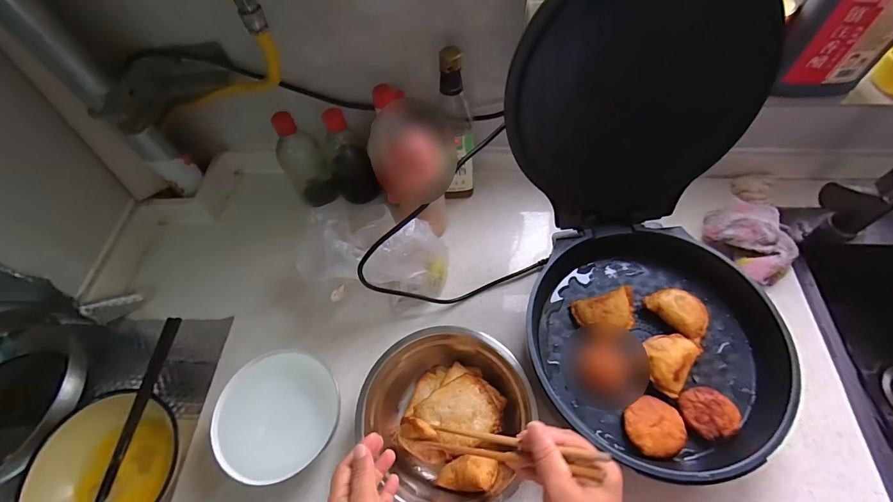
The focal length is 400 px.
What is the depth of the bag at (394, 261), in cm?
59.8
